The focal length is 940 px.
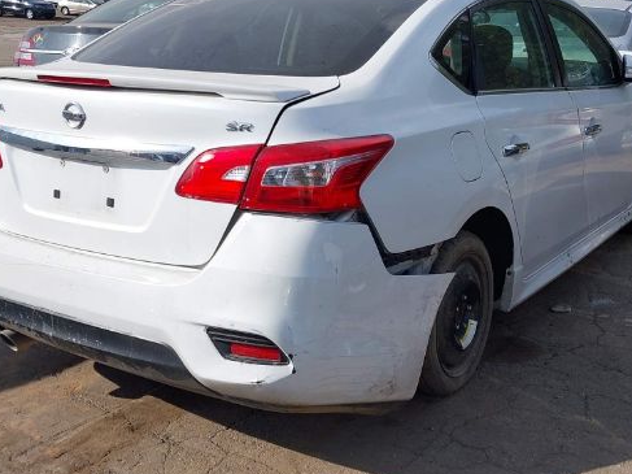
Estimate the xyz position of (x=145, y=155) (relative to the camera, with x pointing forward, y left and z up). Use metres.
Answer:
(3.10, 0.55, 0.27)

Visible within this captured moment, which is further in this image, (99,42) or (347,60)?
(99,42)

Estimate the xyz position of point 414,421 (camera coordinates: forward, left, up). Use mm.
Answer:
(3772, -399, -743)

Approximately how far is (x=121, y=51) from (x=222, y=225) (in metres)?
1.37

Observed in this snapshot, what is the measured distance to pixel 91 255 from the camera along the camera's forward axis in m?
3.29

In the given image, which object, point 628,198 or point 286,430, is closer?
point 286,430

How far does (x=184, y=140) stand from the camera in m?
3.05

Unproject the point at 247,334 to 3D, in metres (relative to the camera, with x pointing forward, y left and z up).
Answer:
(2.97, 0.21, -0.31)

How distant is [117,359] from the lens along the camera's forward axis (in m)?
3.23

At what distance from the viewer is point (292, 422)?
3.79 metres

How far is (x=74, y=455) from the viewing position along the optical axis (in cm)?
353

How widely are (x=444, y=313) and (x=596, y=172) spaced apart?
1.69 m

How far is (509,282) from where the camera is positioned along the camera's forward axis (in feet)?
13.4

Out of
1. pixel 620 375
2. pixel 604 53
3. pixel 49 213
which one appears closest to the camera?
pixel 49 213

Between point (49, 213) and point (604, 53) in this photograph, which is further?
point (604, 53)

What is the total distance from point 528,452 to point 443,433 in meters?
0.35

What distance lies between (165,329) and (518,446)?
1444 mm

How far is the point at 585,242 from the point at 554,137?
2.72 ft

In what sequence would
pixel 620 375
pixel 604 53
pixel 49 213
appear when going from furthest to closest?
pixel 604 53 > pixel 620 375 > pixel 49 213

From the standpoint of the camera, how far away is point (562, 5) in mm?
4887

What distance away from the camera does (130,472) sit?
3407 mm

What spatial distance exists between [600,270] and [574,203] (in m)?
1.24

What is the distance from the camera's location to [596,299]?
17.0 ft
